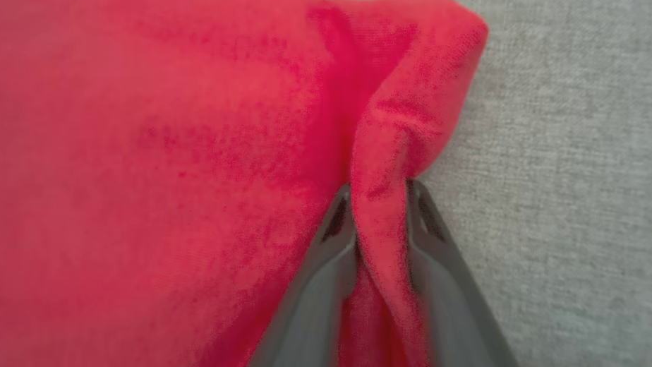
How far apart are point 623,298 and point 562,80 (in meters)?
0.058

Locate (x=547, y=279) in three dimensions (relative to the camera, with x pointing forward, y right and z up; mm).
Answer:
(83, 56, -24)

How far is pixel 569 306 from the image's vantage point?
8.1 centimetres

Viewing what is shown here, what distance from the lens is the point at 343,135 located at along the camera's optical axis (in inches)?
3.87

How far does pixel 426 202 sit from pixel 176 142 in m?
0.072

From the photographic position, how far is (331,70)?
100mm

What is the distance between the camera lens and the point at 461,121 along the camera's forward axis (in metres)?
0.093

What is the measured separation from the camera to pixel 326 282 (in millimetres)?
70

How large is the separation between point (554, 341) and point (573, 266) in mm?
19

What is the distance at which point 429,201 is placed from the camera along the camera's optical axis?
0.085 m

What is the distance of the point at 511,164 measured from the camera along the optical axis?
8.8cm

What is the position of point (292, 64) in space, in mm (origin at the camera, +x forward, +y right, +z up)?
(103, -10, 35)

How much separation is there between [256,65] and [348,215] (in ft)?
0.177

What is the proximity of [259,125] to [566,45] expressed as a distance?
8.9cm

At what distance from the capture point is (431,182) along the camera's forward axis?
9.3 cm

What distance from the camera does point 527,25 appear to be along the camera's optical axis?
0.092 metres

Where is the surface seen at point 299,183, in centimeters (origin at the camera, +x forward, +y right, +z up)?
(10.1, -0.7, 0.0)

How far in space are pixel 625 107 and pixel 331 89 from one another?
0.080m
